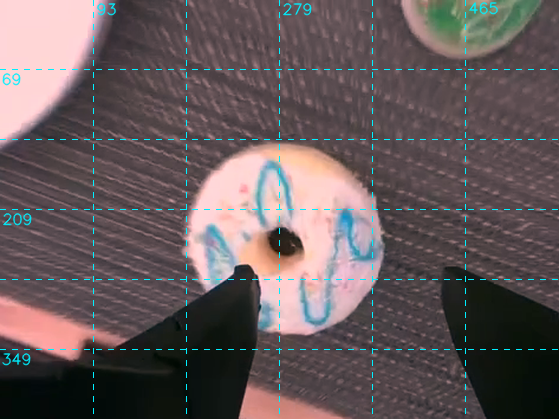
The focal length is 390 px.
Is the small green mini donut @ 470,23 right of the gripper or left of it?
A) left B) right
B) right
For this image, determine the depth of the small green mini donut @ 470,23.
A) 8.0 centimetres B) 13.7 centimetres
B) 13.7 centimetres
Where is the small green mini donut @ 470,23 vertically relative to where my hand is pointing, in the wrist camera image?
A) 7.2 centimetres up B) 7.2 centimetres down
A) 7.2 centimetres up
